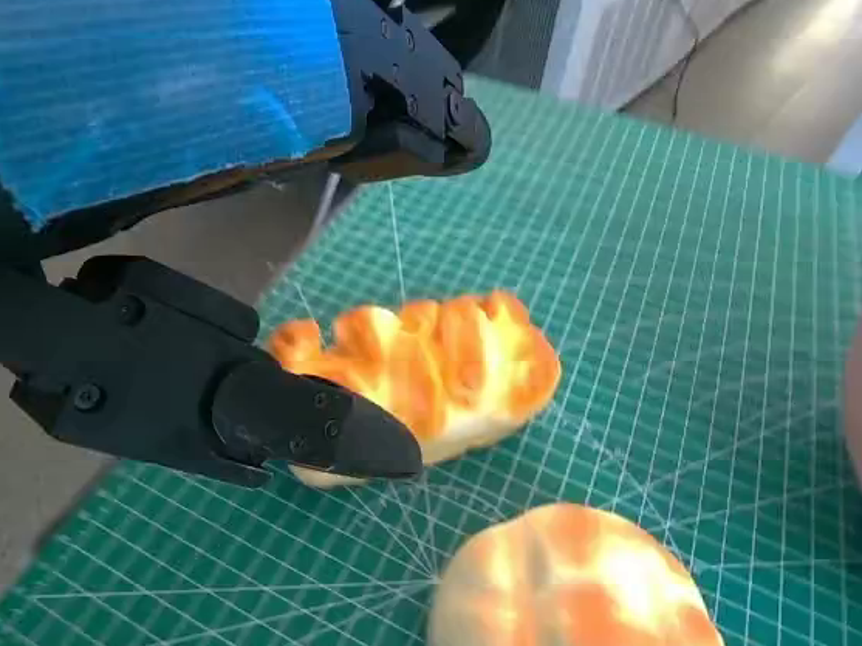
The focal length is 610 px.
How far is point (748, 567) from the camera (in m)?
0.215
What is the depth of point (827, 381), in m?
0.275
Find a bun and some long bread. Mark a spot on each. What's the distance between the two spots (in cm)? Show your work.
Bun: pixel (578, 603), depth ≈ 15.9 cm
Long bread: pixel (438, 363), depth ≈ 21.7 cm
Difference across the image ≈ 6.6 cm
Depth difference = 21.7 - 15.9 = 5.8 cm
Distance = √(difference across the image² + depth difference²) = √(6.6² + 5.8²) = 8.8 cm
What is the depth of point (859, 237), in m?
0.345
